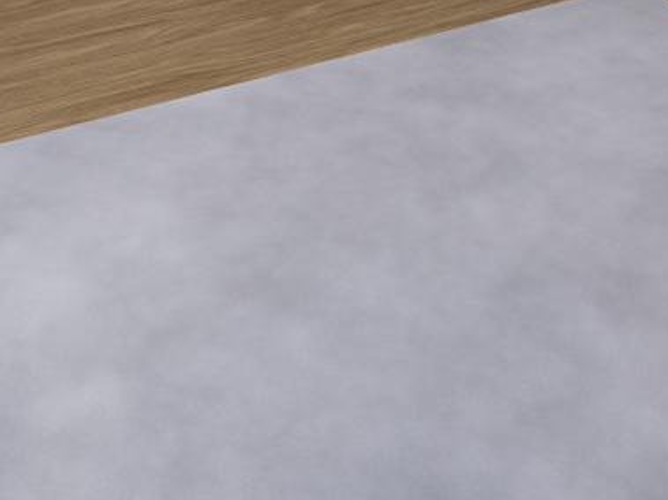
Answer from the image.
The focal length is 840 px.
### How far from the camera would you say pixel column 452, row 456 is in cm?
27.8 centimetres

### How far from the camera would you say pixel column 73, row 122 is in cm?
160.8 centimetres

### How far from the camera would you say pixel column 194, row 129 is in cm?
41.6 centimetres

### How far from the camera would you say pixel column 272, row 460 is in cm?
27.5 centimetres

